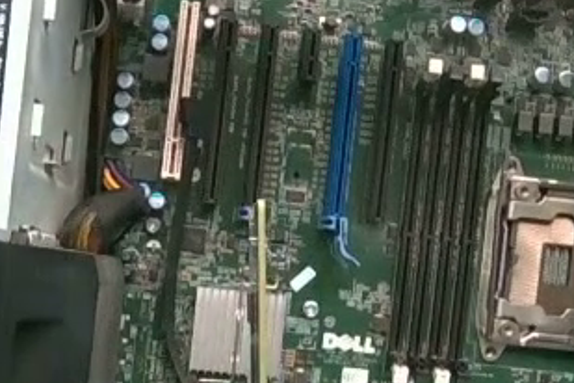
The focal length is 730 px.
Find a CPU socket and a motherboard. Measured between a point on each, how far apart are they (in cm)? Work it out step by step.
CPU socket: at (560, 235), depth ≈ 36.6 cm
Motherboard: at (448, 131), depth ≈ 36.6 cm
Offset across the image ≈ 7.7 cm
Depth offset = 36.6 - 36.6 = 0.0 cm
Distance = √(offset across the image² + depth offset²) = √(7.7² + 0.0²) = 7.7 cm
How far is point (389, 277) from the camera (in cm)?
36.8
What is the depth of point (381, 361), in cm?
36.8
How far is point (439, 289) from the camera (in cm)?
36.5
